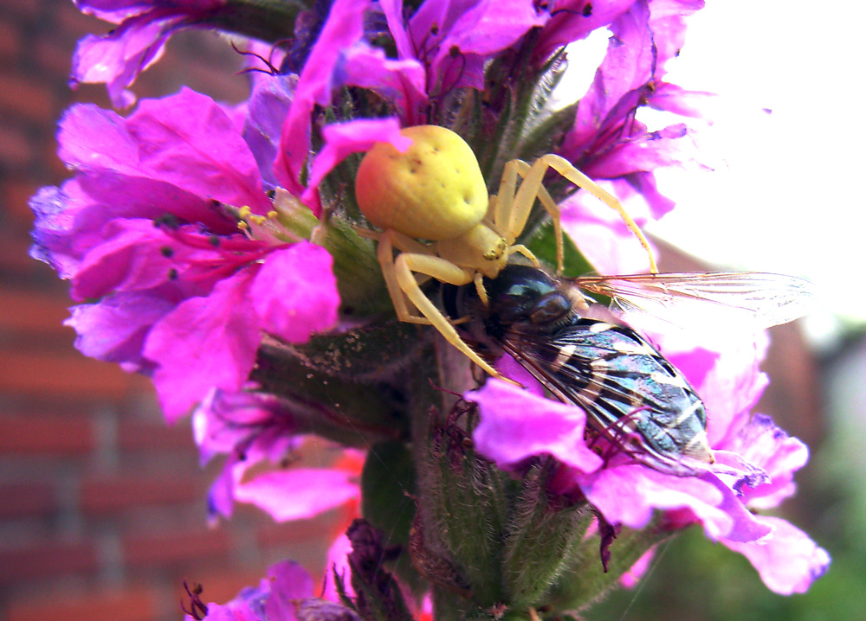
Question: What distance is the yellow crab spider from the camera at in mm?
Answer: 33 mm

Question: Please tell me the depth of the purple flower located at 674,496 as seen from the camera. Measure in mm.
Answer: 30 mm

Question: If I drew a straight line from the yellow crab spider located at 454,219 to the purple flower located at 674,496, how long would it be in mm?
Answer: 11 mm

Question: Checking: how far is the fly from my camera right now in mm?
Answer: 34 mm

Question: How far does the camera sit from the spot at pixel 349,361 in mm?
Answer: 38 mm

